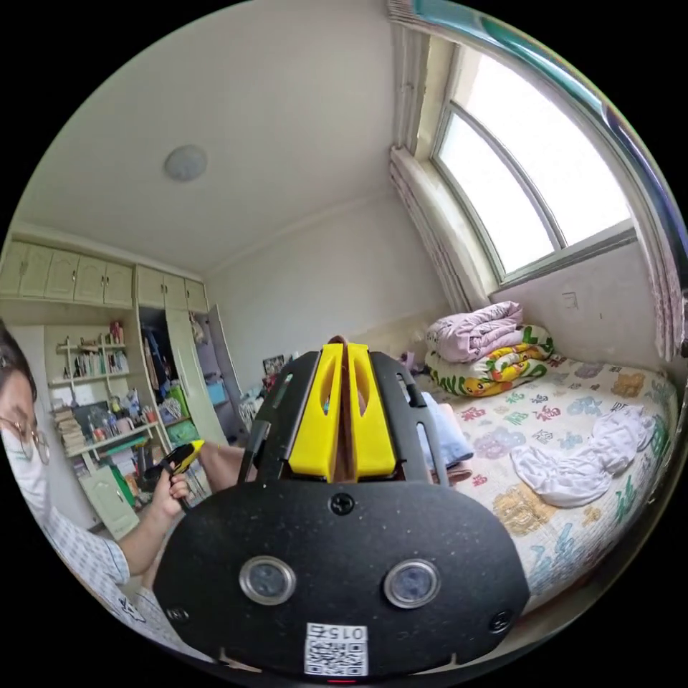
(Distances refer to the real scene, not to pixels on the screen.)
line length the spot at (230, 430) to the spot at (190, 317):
1.95m
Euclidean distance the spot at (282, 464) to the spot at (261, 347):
3.10m
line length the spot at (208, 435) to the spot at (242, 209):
3.16m
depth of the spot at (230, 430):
2.88m
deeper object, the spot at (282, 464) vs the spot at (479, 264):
the spot at (479, 264)
